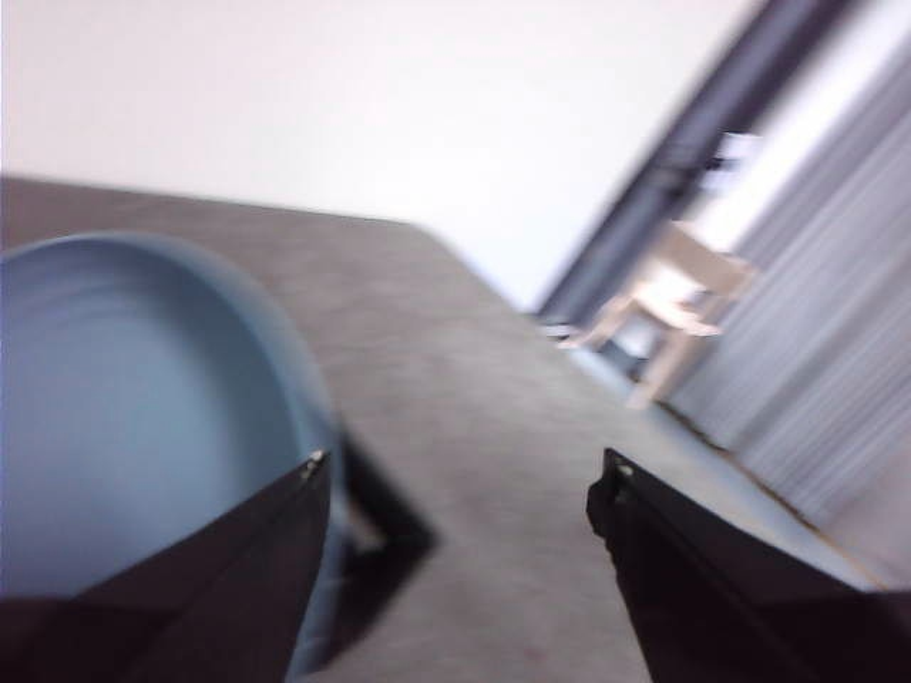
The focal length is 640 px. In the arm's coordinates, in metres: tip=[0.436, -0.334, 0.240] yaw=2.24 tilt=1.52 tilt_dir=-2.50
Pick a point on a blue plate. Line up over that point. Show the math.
Blue plate: pixel (130, 411)
Spot straight below the gripper: below the picture
Offset right in the picture ≈ -0.088 m
Offset up in the picture ≈ 0.099 m
Picture right, in the arm's axes = (cos(yaw), sin(yaw)) = (cos(2.24), sin(2.24)) = (-0.620, 0.784)
Picture up, in the arm's axes = (-sin(yaw), cos(yaw)) = (-0.784, -0.620)
Move = offset right × picture right + offset up × picture up = -0.088 × (-0.620, 0.784) + 0.099 × (-0.784, -0.620) = (-0.023, -0.130) m
Target = tip + move = (0.436, -0.334) + (-0.023, -0.130) = (0.413, -0.464) m
Length of the move = √((-0.023)² + (-0.130)²) = 0.132 m
Already lined up (within 0.02 m)? 0.132 ≥ 0.02, so no
